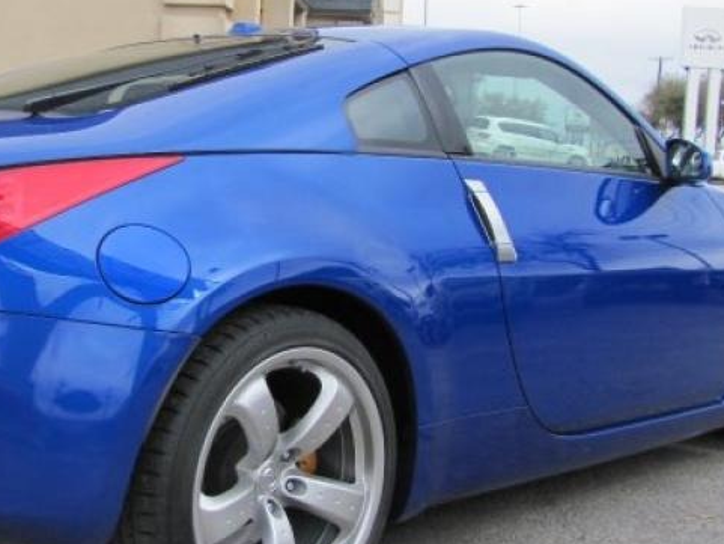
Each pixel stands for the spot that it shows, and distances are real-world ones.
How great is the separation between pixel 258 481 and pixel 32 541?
0.52 metres

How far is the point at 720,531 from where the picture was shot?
369 cm

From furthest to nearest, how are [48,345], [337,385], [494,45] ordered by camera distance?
[494,45] → [337,385] → [48,345]

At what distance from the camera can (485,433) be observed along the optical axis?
3.08 meters

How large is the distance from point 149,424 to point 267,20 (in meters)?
11.4

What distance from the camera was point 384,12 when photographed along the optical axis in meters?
27.6

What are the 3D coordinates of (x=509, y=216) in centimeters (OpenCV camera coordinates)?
(37, -14, 316)

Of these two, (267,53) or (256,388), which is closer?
(256,388)

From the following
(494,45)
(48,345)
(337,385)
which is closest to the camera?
(48,345)

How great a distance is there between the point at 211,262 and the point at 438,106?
1003 mm

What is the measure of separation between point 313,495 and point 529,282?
0.82 meters

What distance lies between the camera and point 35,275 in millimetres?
2231

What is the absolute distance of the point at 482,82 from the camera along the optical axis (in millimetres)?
3388

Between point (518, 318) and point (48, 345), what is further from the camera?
point (518, 318)

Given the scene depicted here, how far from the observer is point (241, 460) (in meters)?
2.60

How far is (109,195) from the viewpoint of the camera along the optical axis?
236 centimetres

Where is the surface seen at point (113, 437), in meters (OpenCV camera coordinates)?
(-0.47, 0.31, 2.27)

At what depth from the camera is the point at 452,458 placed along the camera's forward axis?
3011 mm

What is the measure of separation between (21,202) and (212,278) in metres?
0.40

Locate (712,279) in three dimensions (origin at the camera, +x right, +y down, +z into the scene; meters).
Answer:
(1.07, 0.02, 3.90)

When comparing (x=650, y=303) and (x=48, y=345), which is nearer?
(x=48, y=345)

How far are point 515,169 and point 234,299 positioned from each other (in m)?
1.13

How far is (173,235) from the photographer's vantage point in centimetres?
240
